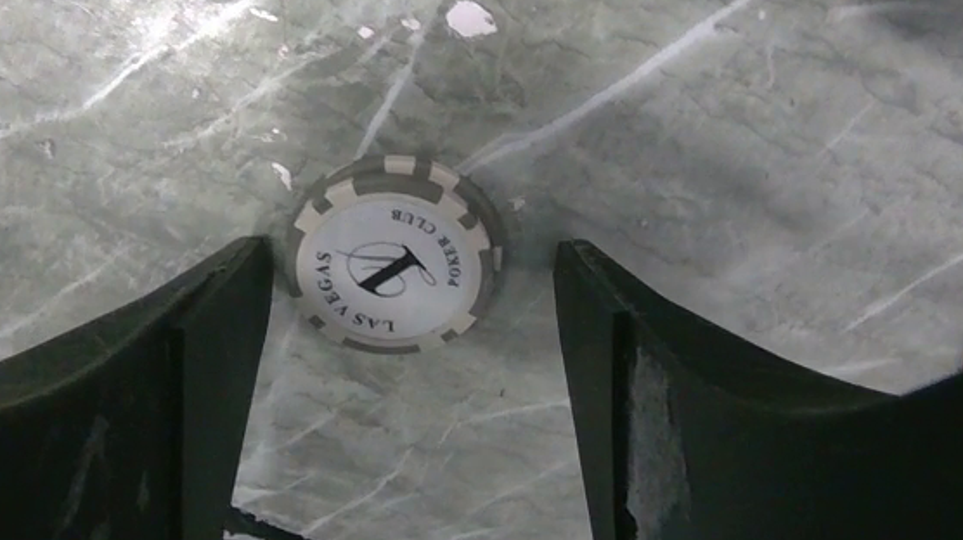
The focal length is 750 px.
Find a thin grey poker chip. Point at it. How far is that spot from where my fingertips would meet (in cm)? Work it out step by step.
Where the fingertips would meet: pixel (412, 255), depth ≈ 14.9 cm
Thin grey poker chip: pixel (394, 241), depth ≈ 14.4 cm
Forward = object depth - fingertip depth = 14.4 - 14.9 = -0.5 cm
Right of the fingertips ≈ -0.3 cm
Down from the fingertips ≈ -0.3 cm
Straight-line distance = √(forward² + right² + down²) = √((-0.5)² + (-0.3)² + (-0.3)²) = 0.7 cm
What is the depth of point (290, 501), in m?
0.183
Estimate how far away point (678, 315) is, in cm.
9.9
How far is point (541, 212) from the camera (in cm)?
14.8
